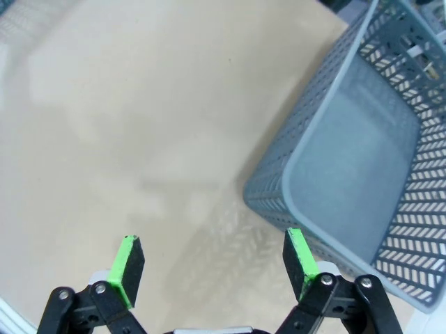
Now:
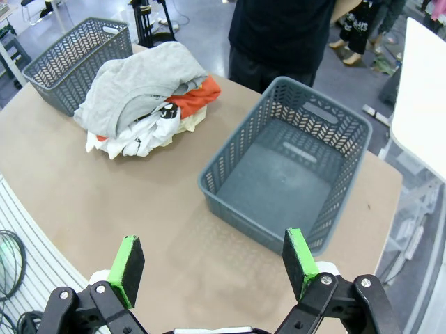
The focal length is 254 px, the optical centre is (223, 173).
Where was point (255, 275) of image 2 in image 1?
hidden
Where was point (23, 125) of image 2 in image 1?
out of view
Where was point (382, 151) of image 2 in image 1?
hidden
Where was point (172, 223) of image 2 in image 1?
[174, 224]
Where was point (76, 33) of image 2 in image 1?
out of view
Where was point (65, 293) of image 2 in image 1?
on the gripper
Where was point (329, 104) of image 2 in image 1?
[440, 52]
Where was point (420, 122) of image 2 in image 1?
out of view
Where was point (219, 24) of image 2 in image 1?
out of view
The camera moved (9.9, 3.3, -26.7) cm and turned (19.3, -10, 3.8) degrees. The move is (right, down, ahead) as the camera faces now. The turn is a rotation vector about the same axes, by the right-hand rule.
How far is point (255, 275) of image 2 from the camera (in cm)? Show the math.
In image 1: hidden, so can't triangulate
Depth by eye ≈ 44.1 cm
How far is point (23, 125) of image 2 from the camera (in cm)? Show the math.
In image 1: out of view, so can't triangulate
Depth by eye ≈ 59.9 cm
